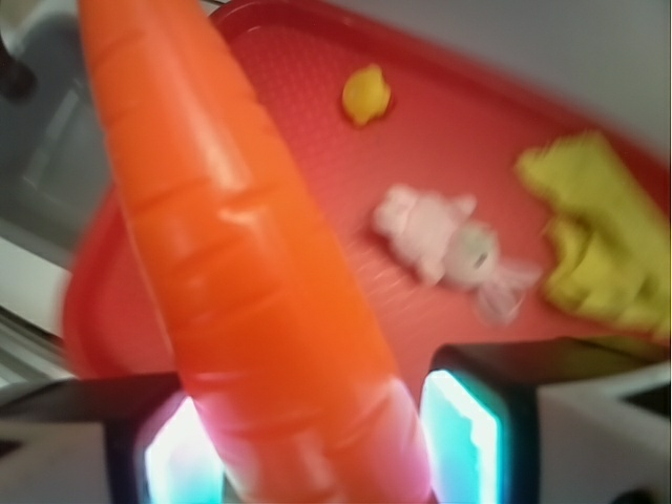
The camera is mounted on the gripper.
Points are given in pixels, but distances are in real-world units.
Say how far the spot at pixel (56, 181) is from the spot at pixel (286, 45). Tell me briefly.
Approximately 185 mm.

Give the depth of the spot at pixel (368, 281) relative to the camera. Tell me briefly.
Maybe 212 mm.

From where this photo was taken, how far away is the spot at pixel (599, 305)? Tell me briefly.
I'd estimate 201 mm.

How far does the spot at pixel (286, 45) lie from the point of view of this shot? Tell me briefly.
229 mm.

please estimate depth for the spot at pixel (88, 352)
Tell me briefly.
Looks like 209 mm.

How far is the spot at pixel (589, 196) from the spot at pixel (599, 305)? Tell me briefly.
67 mm

